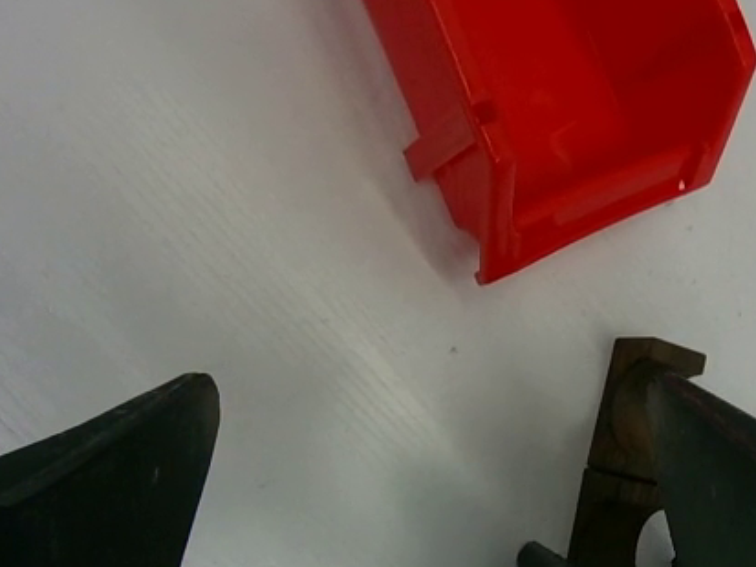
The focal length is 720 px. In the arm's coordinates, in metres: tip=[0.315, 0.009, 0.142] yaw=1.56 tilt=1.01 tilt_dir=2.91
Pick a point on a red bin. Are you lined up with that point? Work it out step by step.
Red bin: pixel (551, 4)
Going straight down, the gripper lands at: (316, 413)
Offset right in the picture: about 0.100 m
Offset up in the picture: about 0.185 m
Picture right, in the arm's axes = (cos(yaw), sin(yaw)) = (cos(1.56), sin(1.56)) = (0.011, 1.000)
Picture up, in the arm's axes = (-sin(yaw), cos(yaw)) = (-1.000, 0.011)
Move = offset right * picture right + offset up * picture up = 0.100 * (0.011, 1.000) + 0.185 * (-1.000, 0.011) = (-0.184, 0.102) m
Goal = tip + move = (0.315, 0.009) + (-0.184, 0.102) = (0.131, 0.111) m
Distance to move = sqrt((-0.184)^2 + 0.102^2) = 0.210 m
Lined up (within 0.02 m)? 0.210 >= 0.02, so no
